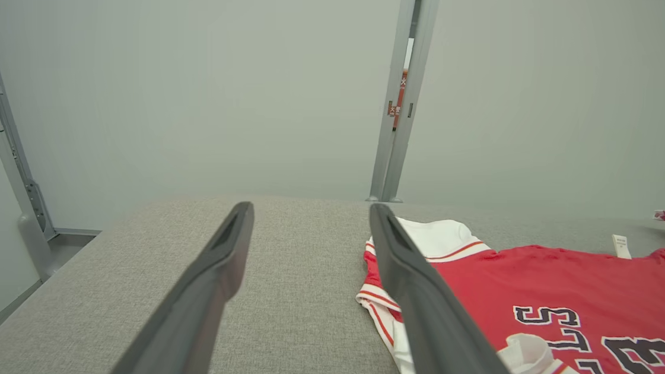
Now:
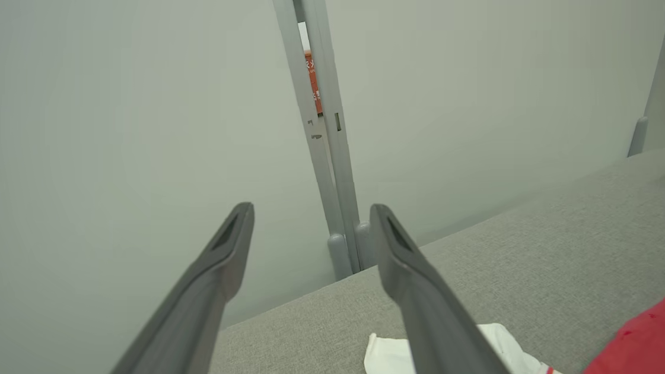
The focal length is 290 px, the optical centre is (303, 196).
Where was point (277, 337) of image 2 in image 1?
[325, 204]
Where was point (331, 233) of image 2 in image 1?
[371, 196]
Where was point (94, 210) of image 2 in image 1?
[223, 109]
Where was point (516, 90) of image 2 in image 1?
[562, 140]
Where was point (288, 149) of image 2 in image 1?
[366, 118]
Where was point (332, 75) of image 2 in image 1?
[418, 75]
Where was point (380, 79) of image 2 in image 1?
[453, 90]
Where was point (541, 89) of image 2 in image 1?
[586, 147]
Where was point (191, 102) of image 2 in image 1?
[316, 60]
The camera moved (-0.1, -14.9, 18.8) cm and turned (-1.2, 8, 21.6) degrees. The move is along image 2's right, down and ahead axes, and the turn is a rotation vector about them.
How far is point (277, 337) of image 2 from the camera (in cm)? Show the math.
Match in image 1: (325, 204)
Lens distortion: small
With the camera's turn undone = (325, 204) rotated by (1.2, -8, -21.6) degrees = (286, 197)
Disparity in y = 197 - 337 = -140 px
Pixels from centre = 197 - 196 = 1 px
Depth = (focal length * move down - pixels from centre * move ahead) / disparity = (290 * (-14.9) - 1 * 18.8) / (-140) = (-4321 - 18.8) / (-140) = -4339.8 / (-140) = 31.0 cm
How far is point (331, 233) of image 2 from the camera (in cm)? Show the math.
Match in image 1: (371, 196)
Lens distortion: small
With the camera's turn undone = (371, 196) rotated by (1.2, -8, -21.6) degrees = (325, 173)
Disparity in y = 173 - 233 = -60 px
Pixels from centre = 173 - 196 = -23 px
Depth = (focal length * move down - pixels from centre * move ahead) / disparity = (290 * (-14.9) - (-23) * 18.8) / (-60) = (-4321 - (-432.4)) / (-60) = -3888.6 / (-60) = 64.8 cm
